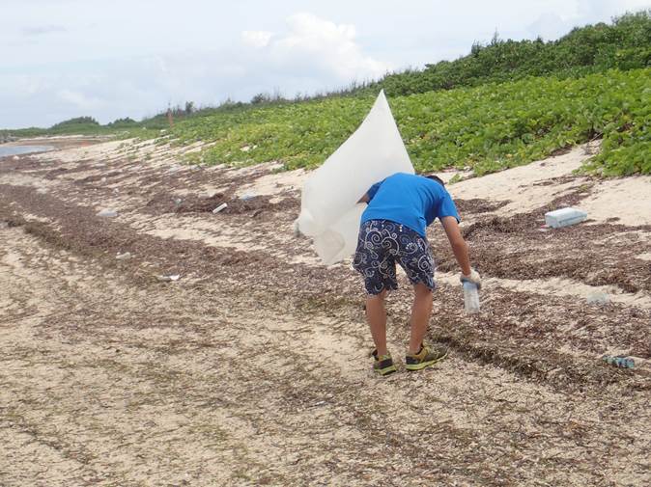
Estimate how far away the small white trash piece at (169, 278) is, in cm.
991.8
